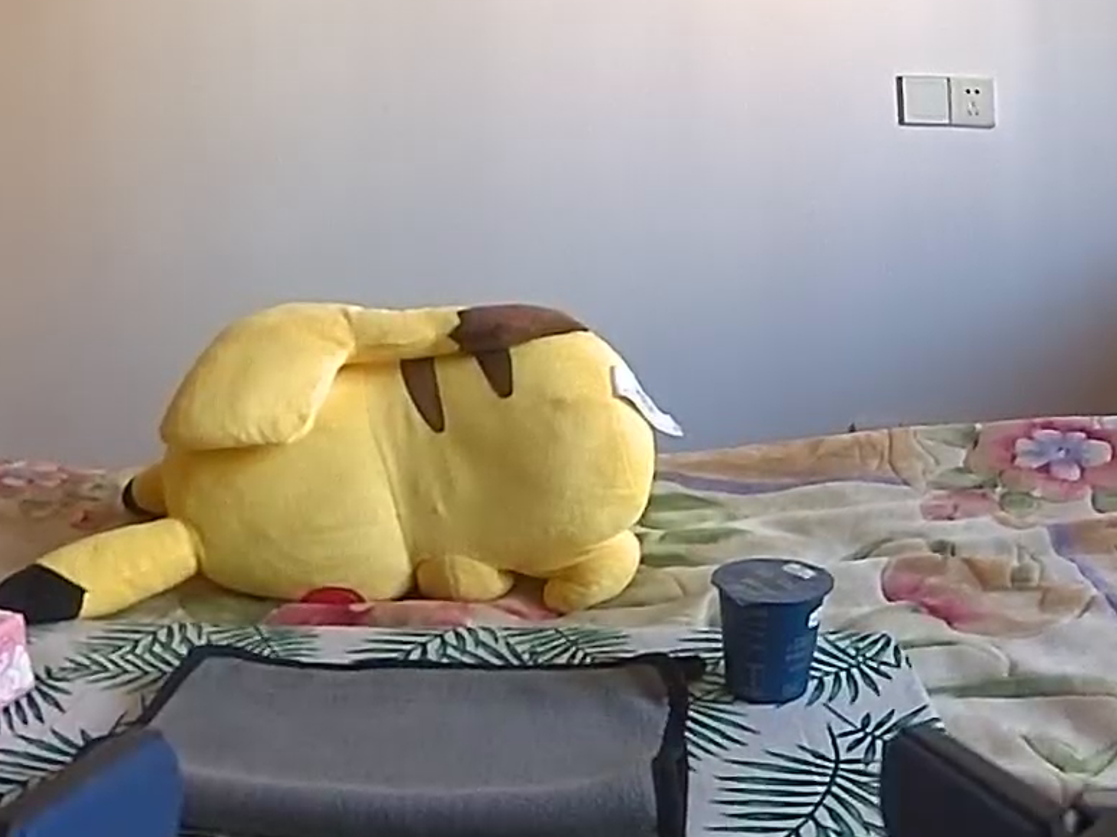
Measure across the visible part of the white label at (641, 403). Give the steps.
Actual size: about 6.9 cm
Opposite edges: (612, 369), (669, 436)
Size in pixels = sqrt((669 - 612)^2 + (436 - 369)^2) = 88 px
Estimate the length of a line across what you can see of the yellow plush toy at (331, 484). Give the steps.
Actual size: about 21.7 cm
Opposite edges: (327, 304), (334, 588)
Size in pixels = sqrt((334 - 327)^2 + (588 - 304)^2) = 284 px
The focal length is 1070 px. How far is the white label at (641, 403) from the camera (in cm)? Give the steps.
Distance = focal length * actual size / size in pixels = 1070 * 6.9 / 88 = 83.9 cm
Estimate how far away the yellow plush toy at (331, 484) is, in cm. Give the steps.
Distance = focal length * actual size / size in pixels = 1070 * 21.7 / 284 = 81.8 cm
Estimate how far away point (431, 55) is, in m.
1.681
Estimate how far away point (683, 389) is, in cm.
179.3
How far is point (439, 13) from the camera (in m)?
1.660
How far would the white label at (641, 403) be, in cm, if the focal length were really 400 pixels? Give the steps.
Distance = focal length * actual size / size in pixels = 400 * 6.9 / 88 = 31.4 cm
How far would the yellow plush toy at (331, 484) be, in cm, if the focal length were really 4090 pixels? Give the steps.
Distance = focal length * actual size / size in pixels = 4090 * 21.7 / 284 = 312.5 cm
